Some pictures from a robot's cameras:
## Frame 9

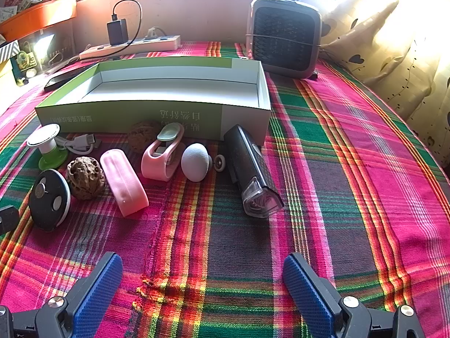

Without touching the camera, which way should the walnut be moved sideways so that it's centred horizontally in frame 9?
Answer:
right
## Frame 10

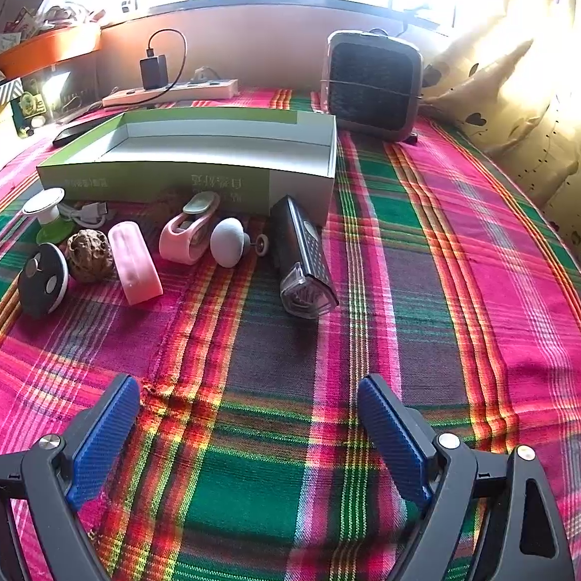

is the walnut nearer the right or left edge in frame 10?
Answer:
left
